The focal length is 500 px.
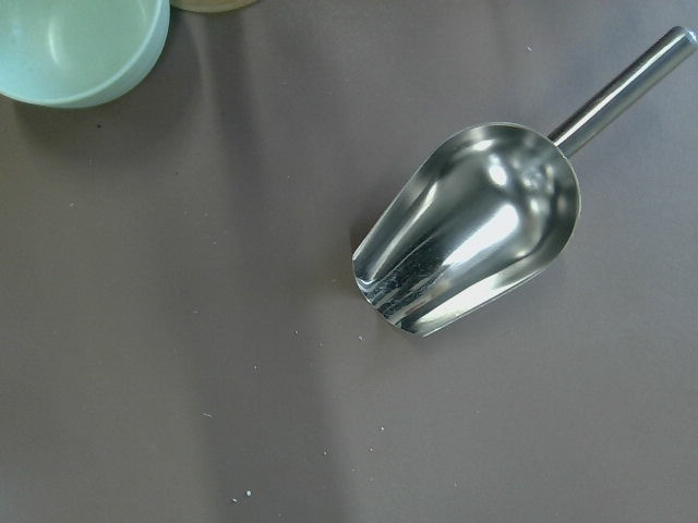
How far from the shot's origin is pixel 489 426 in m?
0.336

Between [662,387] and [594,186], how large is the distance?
5.47 inches

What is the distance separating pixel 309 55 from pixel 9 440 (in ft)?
1.119

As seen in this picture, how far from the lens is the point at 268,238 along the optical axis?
0.344 metres

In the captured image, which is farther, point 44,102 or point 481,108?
point 481,108

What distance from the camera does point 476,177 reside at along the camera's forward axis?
1.020 ft

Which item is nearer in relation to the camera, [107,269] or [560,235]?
[560,235]

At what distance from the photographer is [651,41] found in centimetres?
33.1

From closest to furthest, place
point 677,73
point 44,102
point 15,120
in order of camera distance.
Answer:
point 44,102 → point 677,73 → point 15,120

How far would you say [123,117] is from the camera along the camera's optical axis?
1.147ft

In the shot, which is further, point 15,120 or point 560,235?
point 15,120

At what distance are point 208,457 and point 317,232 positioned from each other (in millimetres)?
171

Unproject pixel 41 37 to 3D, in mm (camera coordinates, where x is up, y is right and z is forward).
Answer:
(150, -208, 338)

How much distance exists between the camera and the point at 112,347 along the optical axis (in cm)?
34.9

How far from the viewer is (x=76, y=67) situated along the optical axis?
33.9 cm

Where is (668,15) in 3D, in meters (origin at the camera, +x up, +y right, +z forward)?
(0.161, 0.209, 0.330)

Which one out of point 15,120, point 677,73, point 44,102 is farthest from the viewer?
point 15,120

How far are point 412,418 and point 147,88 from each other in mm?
290

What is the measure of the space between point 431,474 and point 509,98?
0.257m

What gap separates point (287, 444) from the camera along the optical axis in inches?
13.49

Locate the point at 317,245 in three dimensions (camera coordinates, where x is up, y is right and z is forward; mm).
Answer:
(10, -22, 342)

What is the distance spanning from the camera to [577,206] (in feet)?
0.954

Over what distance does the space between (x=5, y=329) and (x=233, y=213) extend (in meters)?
0.182
